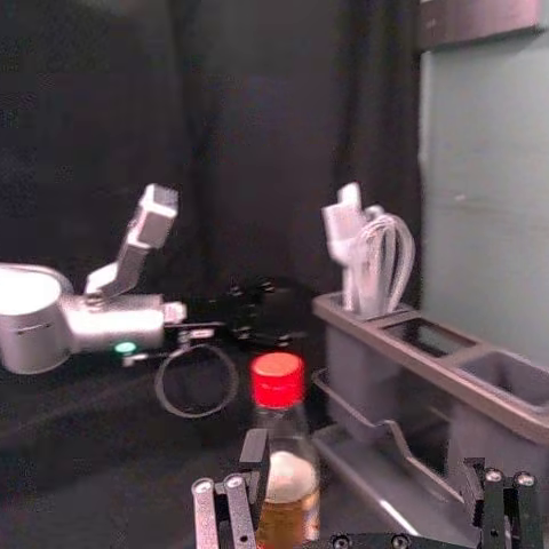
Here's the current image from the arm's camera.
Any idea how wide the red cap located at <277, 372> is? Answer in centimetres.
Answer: Around 3.0 centimetres.
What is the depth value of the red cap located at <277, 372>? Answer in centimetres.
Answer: Around 26.2 centimetres.
